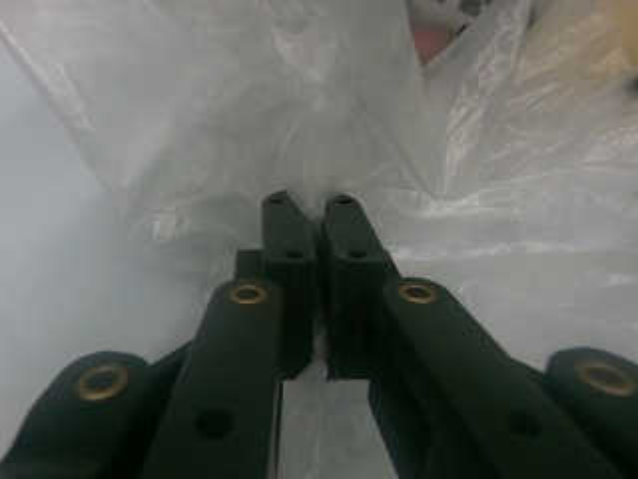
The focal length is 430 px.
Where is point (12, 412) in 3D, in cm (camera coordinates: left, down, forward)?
(7.0, 4.0, 9.3)

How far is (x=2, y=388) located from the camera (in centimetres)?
9.4

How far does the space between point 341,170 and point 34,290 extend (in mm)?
88

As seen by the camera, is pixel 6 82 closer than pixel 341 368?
No

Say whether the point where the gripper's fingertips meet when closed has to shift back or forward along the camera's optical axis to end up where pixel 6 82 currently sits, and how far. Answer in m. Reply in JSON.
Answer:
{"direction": "forward", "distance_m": 0.023}

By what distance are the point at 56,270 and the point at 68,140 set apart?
0.038m

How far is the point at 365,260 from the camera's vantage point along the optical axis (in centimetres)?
8.3

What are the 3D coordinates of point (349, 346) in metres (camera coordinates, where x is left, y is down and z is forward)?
(-0.006, 0.021, 0.087)

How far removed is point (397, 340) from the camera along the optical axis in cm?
7.1

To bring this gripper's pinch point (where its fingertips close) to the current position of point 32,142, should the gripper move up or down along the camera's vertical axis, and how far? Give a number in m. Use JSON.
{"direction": "up", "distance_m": 0.032}

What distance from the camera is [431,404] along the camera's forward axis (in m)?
0.062

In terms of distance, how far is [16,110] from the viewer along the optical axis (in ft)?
0.427

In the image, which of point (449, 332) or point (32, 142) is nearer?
point (449, 332)

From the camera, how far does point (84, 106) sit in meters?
0.116

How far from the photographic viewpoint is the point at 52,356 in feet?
0.325

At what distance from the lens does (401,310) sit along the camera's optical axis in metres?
0.074

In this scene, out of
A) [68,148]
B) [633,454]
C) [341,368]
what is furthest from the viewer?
[68,148]

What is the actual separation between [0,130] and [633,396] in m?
0.164

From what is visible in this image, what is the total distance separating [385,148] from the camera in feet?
0.411

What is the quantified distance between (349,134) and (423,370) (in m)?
0.076

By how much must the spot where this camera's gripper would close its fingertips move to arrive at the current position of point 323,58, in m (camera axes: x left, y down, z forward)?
(-0.002, -0.053, 0.011)

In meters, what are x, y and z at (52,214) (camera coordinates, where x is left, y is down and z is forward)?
(0.076, -0.007, 0.116)

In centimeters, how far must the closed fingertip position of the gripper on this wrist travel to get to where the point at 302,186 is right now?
2.0

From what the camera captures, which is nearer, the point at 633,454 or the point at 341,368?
the point at 633,454

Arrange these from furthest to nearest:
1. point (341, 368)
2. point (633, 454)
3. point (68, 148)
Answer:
point (68, 148), point (341, 368), point (633, 454)

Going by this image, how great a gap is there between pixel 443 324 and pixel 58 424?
5.6 centimetres
